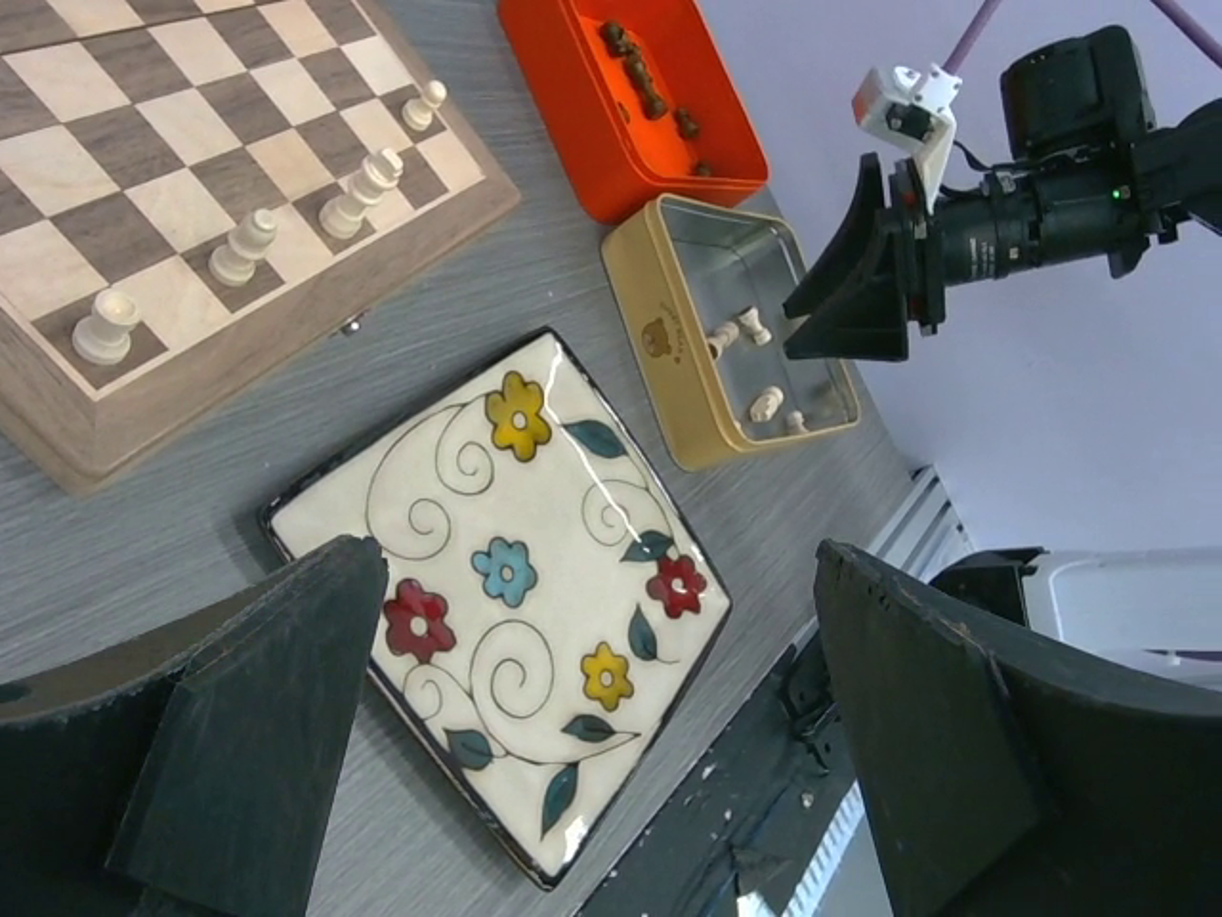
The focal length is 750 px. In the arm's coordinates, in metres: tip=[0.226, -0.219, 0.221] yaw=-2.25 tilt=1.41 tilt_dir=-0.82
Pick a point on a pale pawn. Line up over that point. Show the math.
Pale pawn: pixel (104, 333)
Spot straight below the gripper: (261, 689)
Offset right in the image ≈ -0.084 m
Offset up in the image ≈ 0.104 m
Image right, in the arm's axes = (cos(yaw), sin(yaw)) = (cos(-2.25), sin(-2.25)) = (-0.628, -0.778)
Image up, in the arm's axes = (-sin(yaw), cos(yaw)) = (0.778, -0.628)
Move = offset right × image right + offset up × image up = -0.084 × (-0.628, -0.778) + 0.104 × (0.778, -0.628) = (0.134, 0.000) m
Goal = tip + move = (0.226, -0.219) + (0.134, 0.000) = (0.360, -0.219) m
Distance to move = √(0.134² + 0.000²) = 0.134 m
Lined up before moving (within 0.02 m)? 0.134 ≥ 0.02, so no
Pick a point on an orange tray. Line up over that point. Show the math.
Orange tray: pixel (621, 163)
Spot straight below the gripper: (261, 689)
Offset right in the image ≈ 0.149 m
Offset up in the image ≈ 0.354 m
Image right, in the arm's axes = (cos(yaw), sin(yaw)) = (cos(-2.25), sin(-2.25)) = (-0.628, -0.778)
Image up, in the arm's axes = (-sin(yaw), cos(yaw)) = (0.778, -0.628)
Move = offset right × image right + offset up × image up = 0.149 × (-0.628, -0.778) + 0.354 × (0.778, -0.628) = (0.182, -0.338) m
Goal = tip + move = (0.226, -0.219) + (0.182, -0.338) = (0.408, -0.557) m
Distance to move = √(0.182² + (-0.338)²) = 0.384 m
Lined up before moving (within 0.02 m)? 0.384 ≥ 0.02, so no
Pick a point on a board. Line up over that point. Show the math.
Board: pixel (167, 119)
Spot straight below the gripper: (261, 689)
Offset right in the image ≈ -0.090 m
Offset up in the image ≈ 0.218 m
Image right, in the arm's axes = (cos(yaw), sin(yaw)) = (cos(-2.25), sin(-2.25)) = (-0.628, -0.778)
Image up, in the arm's axes = (-sin(yaw), cos(yaw)) = (0.778, -0.628)
Move = offset right × image right + offset up × image up = -0.090 × (-0.628, -0.778) + 0.218 × (0.778, -0.628) = (0.226, -0.067) m
Goal = tip + move = (0.226, -0.219) + (0.226, -0.067) = (0.452, -0.286) m
Distance to move = √(0.226² + (-0.067)²) = 0.236 m
Lined up before moving (within 0.02 m)? 0.236 ≥ 0.02, so no
